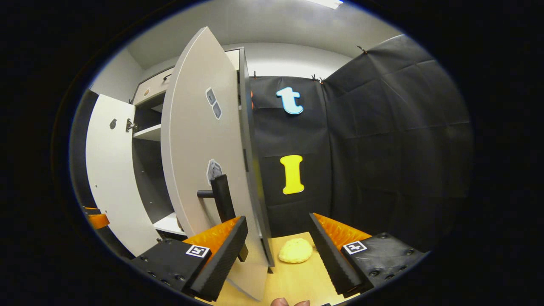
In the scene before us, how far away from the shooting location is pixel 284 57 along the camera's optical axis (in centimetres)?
111.8

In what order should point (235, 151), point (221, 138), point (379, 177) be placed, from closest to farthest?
point (221, 138), point (235, 151), point (379, 177)

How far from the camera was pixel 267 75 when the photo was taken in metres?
1.048

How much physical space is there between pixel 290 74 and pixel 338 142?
858 millimetres

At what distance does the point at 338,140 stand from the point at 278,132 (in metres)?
0.484

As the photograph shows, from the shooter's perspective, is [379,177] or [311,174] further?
[311,174]

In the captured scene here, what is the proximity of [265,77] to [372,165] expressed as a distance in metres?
1.152

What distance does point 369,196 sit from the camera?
676mm

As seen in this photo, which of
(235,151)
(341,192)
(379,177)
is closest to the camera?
(235,151)

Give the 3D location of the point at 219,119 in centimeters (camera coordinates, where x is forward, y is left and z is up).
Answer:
(21.8, 9.3, 7.4)

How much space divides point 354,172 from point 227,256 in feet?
3.167

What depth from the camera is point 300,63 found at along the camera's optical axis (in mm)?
1135

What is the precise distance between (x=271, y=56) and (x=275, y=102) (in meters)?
0.705

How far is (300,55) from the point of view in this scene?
1.158 meters

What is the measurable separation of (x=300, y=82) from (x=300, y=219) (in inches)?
54.79

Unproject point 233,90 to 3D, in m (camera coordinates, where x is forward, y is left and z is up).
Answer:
(0.308, 0.104, 0.194)

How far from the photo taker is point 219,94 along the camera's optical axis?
21.7cm

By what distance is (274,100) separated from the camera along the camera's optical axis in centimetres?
103.7

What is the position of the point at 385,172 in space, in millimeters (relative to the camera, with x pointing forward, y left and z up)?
(568, -633, -102)

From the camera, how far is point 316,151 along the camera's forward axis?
1.063 metres

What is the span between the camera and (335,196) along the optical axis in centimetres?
101.8

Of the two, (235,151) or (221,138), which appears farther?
(235,151)

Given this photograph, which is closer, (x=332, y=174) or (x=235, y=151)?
(x=235, y=151)
